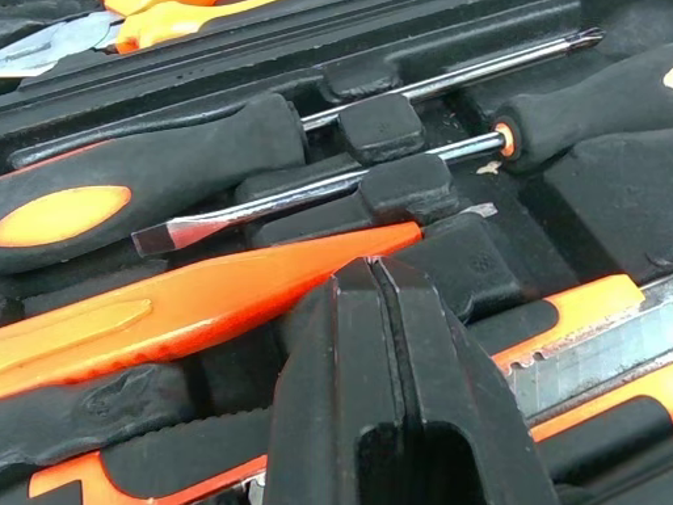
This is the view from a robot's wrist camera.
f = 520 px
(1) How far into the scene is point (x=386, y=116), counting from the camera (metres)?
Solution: 0.129
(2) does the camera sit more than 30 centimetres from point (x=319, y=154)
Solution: nope
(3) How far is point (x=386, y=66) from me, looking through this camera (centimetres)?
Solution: 14.0
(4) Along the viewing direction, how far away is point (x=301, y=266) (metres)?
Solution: 0.106
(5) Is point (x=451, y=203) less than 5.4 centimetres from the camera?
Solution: nope
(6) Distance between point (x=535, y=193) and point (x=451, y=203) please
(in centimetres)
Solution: 2.4
